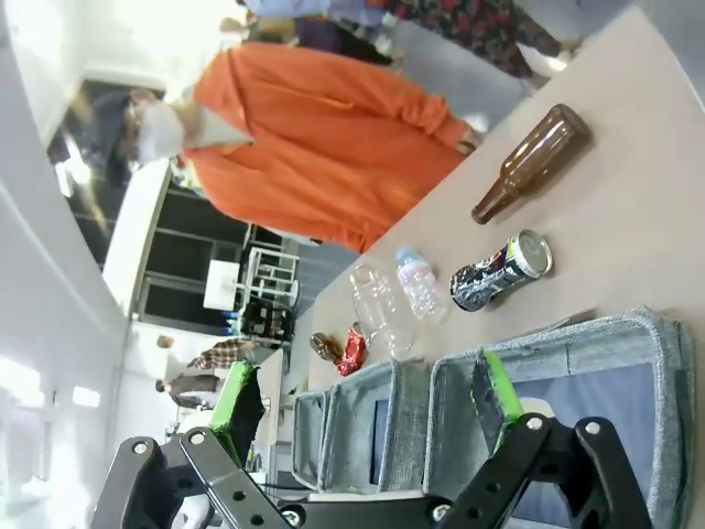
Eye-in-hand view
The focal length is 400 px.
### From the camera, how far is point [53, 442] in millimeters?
2630 mm or so.

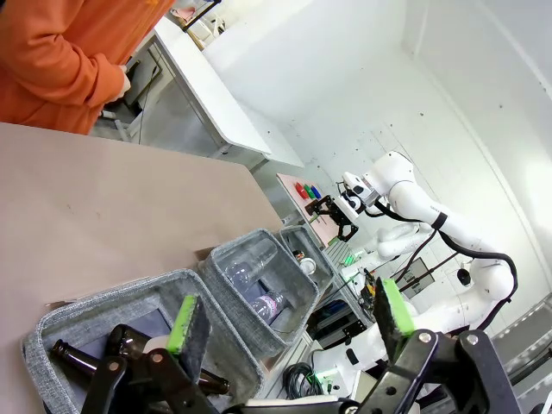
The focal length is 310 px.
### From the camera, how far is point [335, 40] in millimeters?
2409 mm or so.

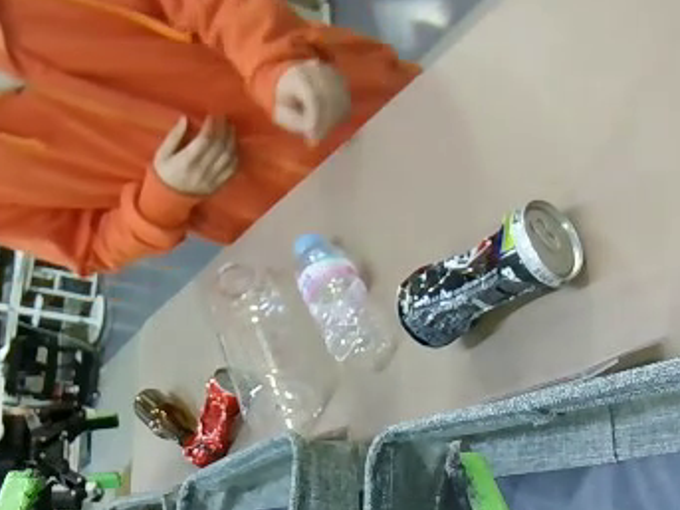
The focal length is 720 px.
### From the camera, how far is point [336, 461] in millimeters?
535 mm or so.

